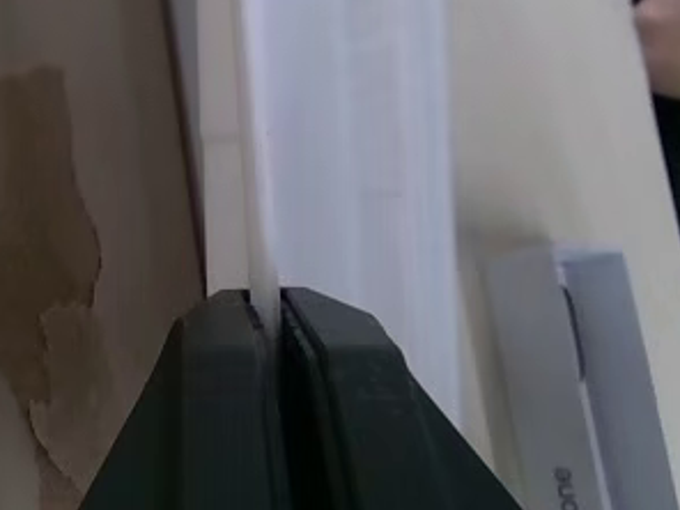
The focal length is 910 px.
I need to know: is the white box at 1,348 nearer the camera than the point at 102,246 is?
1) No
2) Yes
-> 2
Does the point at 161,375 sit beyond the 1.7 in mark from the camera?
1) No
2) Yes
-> 2
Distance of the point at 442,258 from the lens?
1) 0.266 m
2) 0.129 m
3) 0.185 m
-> 3
